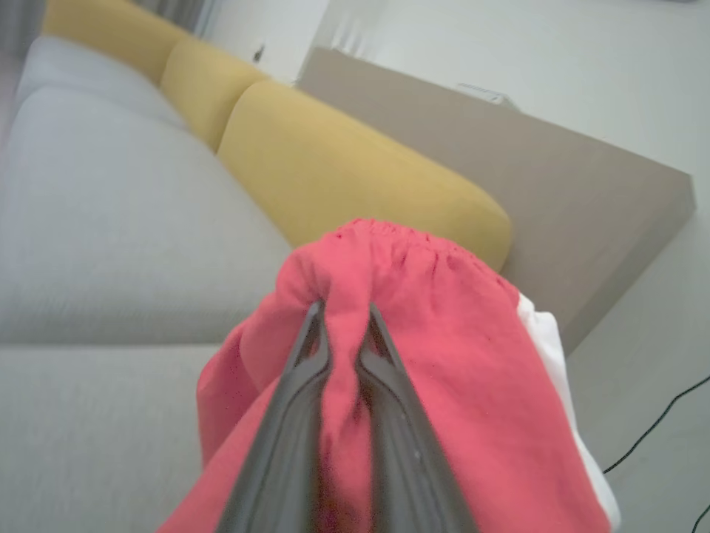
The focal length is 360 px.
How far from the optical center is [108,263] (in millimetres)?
472

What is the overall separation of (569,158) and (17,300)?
3.287 ft

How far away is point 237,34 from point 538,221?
2.28 m

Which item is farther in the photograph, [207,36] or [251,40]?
[207,36]

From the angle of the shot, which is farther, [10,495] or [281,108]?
[281,108]

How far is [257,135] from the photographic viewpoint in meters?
1.23

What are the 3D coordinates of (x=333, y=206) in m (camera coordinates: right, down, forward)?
(-0.052, -0.143, 0.878)

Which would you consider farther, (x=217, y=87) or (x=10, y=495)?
(x=217, y=87)

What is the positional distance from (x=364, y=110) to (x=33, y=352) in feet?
4.13

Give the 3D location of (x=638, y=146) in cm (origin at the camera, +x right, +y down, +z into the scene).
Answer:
(72.5, -30.8, 93.7)

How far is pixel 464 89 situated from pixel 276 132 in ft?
1.90

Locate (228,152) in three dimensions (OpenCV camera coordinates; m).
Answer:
(-0.481, -0.431, 1.373)

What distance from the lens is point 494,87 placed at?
1.26 m

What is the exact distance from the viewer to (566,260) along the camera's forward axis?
2.589 feet

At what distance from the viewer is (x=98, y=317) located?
0.43 meters

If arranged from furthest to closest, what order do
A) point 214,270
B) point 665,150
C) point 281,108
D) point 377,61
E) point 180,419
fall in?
point 377,61
point 281,108
point 665,150
point 214,270
point 180,419

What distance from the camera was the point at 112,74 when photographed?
160.3 cm

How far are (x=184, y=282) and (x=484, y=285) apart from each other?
509 mm

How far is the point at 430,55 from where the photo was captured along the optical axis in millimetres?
1489

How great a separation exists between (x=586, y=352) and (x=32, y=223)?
1193 mm

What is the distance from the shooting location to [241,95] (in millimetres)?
1431

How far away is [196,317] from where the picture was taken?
51.3 centimetres

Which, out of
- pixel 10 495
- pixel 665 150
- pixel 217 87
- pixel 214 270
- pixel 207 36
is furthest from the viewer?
pixel 207 36
